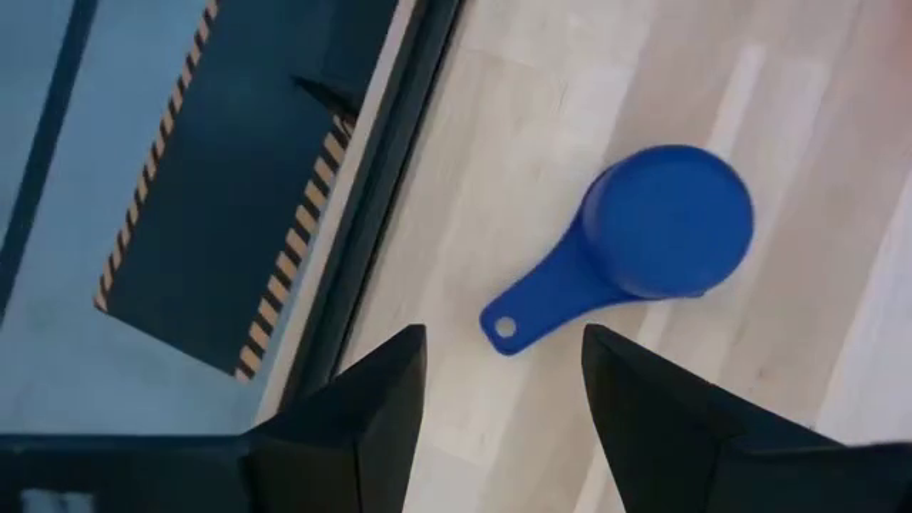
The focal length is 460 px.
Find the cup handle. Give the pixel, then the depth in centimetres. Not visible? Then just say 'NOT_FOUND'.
(535, 302), 25cm
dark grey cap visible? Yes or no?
no
